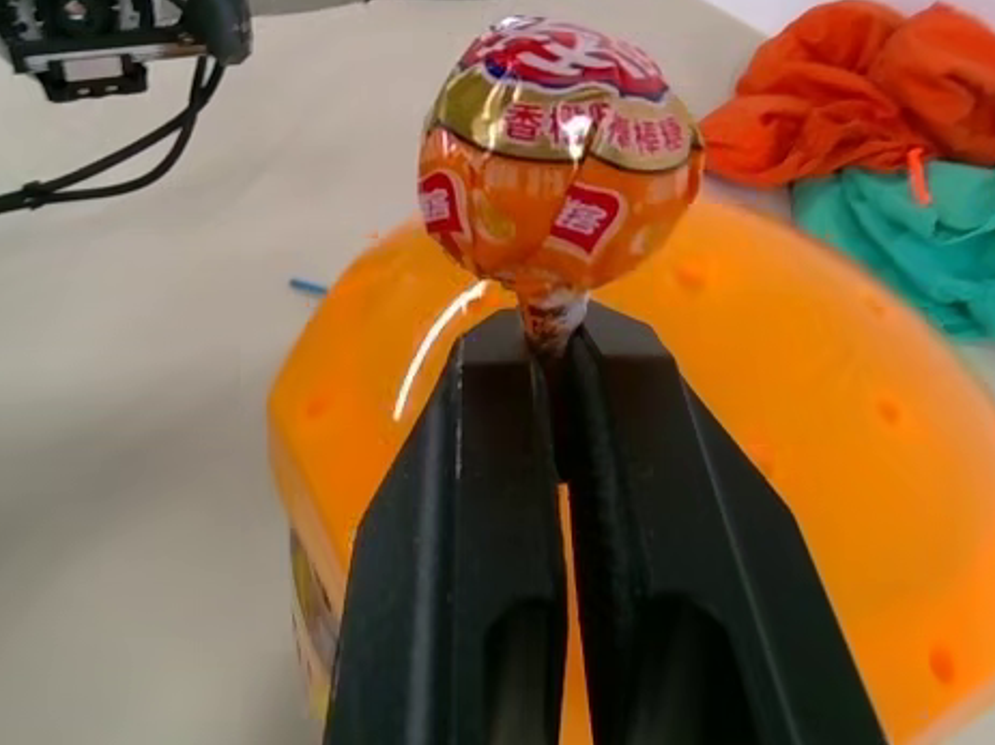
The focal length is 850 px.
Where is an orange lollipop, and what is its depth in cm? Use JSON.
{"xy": [561, 153], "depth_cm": 7.4}
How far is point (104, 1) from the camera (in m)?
0.296
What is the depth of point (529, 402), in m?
0.075
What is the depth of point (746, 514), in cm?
6.6
